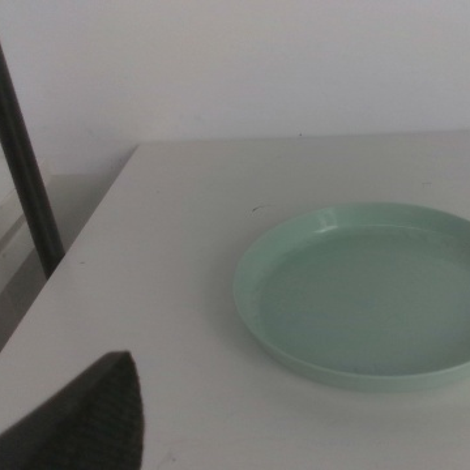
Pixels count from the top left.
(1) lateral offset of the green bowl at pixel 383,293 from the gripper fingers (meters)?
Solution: Looks like 0.048m right.
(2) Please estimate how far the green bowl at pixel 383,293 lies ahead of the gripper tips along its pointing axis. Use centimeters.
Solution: Looks like 25.9cm.
